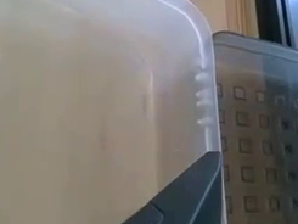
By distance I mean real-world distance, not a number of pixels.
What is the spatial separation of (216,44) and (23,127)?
0.113m

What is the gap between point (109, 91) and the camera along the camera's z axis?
19.2 centimetres

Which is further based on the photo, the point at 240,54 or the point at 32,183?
the point at 240,54

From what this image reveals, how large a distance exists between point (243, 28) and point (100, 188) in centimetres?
17.4

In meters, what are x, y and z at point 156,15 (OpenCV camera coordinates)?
(0.004, -0.047, 0.194)

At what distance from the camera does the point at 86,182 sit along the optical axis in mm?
171

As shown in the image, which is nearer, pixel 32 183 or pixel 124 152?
pixel 32 183

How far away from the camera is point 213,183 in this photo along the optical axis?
84 mm

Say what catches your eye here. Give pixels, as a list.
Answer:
- clear supply box (18,61)

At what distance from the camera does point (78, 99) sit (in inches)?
7.13

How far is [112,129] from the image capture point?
0.612 feet

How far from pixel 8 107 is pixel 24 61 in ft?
0.070

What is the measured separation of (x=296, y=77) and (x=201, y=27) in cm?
9.6

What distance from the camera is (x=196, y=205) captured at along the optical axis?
2.88 inches

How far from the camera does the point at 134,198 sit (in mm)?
181

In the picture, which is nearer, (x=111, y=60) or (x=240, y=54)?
(x=111, y=60)

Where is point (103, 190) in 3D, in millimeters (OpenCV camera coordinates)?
(-18, 33, 174)

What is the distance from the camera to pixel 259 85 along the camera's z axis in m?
0.247
